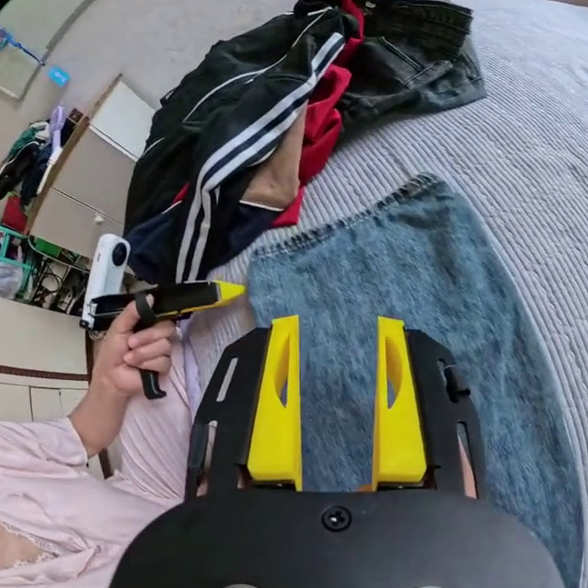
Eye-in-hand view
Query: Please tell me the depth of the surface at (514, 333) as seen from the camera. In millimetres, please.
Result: 177 millimetres.
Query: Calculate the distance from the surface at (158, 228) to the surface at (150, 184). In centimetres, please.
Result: 8.9 centimetres.
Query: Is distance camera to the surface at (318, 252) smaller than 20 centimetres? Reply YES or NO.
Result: NO.
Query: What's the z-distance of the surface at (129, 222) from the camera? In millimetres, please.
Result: 432 millimetres.
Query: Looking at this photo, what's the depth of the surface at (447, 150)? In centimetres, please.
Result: 26.9 centimetres.
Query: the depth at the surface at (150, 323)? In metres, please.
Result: 0.261 metres.
